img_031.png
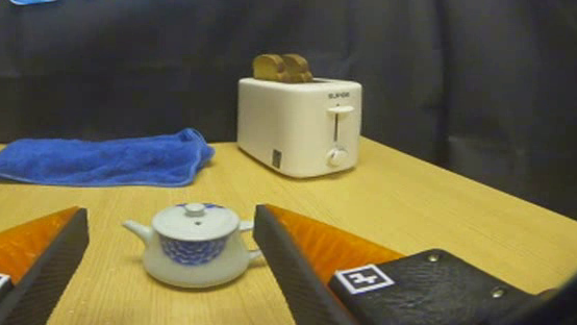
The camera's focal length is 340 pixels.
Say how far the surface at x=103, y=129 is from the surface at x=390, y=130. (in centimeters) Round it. 61
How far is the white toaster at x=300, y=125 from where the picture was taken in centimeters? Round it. 45
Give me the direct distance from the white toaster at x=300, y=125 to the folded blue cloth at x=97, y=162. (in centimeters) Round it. 28
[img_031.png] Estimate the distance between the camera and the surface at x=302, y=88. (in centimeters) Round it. 43
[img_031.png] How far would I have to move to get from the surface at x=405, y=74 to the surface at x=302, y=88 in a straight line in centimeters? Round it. 38
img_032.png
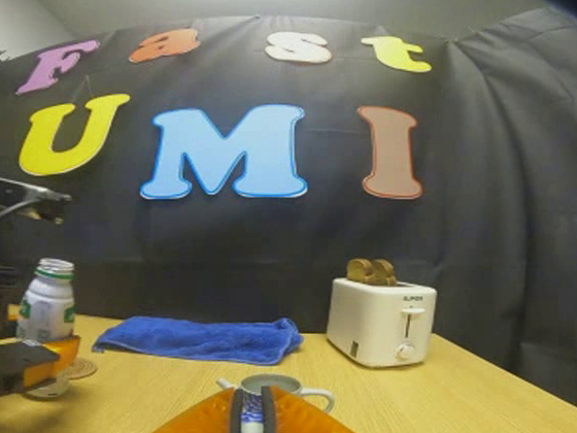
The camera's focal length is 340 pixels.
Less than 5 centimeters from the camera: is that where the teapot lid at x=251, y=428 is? No
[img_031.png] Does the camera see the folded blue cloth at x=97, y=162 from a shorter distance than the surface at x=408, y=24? Yes
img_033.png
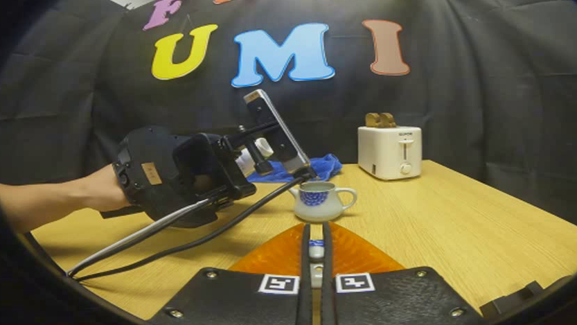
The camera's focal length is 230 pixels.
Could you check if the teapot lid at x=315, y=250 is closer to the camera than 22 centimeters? Yes
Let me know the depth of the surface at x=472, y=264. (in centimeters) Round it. 15
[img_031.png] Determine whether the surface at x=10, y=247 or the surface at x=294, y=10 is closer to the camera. surface at x=10, y=247
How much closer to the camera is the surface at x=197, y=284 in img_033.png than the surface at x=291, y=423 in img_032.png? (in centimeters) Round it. 3
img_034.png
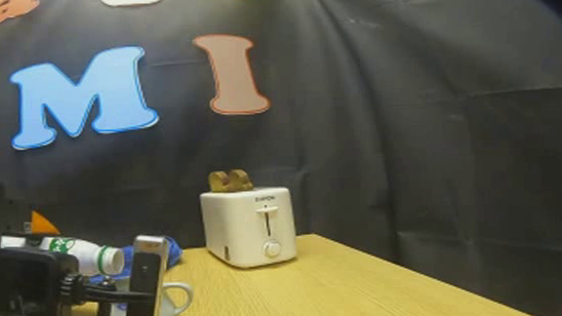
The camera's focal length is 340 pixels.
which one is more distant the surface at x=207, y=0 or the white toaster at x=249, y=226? surface at x=207, y=0
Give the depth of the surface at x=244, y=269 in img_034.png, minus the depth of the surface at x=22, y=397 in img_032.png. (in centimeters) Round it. 31
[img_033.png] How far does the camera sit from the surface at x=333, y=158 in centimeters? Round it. 66
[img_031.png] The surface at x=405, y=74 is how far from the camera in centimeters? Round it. 71
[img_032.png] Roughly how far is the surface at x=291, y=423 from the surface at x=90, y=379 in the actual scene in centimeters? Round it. 37
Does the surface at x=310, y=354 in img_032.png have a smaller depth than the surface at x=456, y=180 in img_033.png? No
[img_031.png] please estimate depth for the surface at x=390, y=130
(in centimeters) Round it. 76
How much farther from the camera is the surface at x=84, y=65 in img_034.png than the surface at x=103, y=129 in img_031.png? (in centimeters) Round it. 13
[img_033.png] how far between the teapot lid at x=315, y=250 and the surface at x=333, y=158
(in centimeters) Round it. 57
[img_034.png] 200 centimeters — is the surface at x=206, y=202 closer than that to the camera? Yes
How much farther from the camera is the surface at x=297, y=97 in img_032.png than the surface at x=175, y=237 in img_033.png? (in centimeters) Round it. 47
